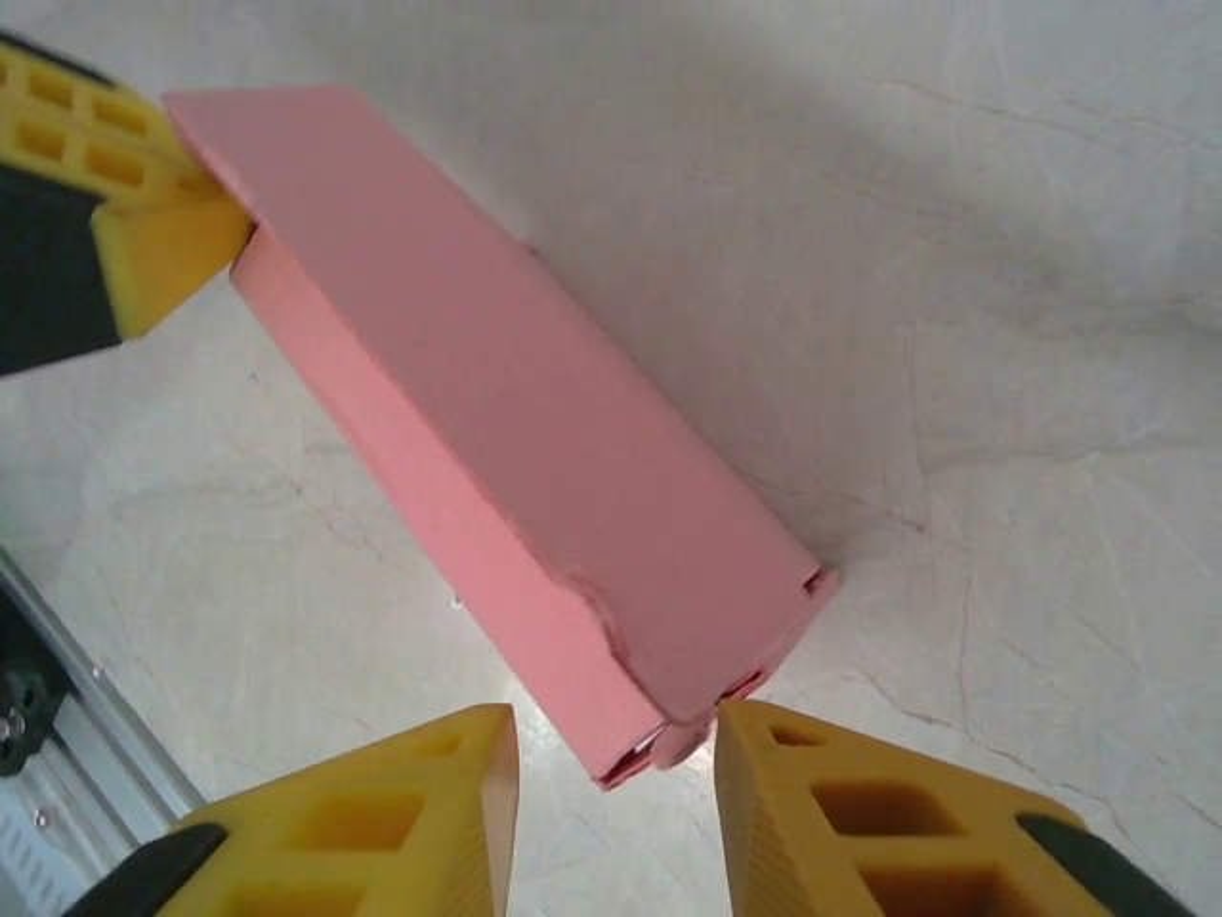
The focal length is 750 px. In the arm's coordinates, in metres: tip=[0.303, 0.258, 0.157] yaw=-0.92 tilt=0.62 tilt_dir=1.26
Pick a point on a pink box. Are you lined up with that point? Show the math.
Pink box: at (625, 572)
Where the gripper would land if it went straight down: (675, 691)
Error right in the picture ≈ -0.010 m
Error up in the picture ≈ 0.019 m
Picture right, in the arm's axes = (cos(yaw), sin(yaw)) = (cos(-0.92), sin(-0.92)) = (0.606, -0.796)
Picture up, in the arm's axes = (-sin(yaw), cos(yaw)) = (0.796, 0.606)
Move = error right × picture right + error up × picture up = -0.010 × (0.606, -0.796) + 0.019 × (0.796, 0.606) = (0.009, 0.019) m
Target = tip + move = (0.303, 0.258) + (0.009, 0.019) = (0.312, 0.277) m
Length of the move = √(0.009² + 0.019²) = 0.021 m
Lined up (within 0.02 m)? 0.021 ≥ 0.02, so no
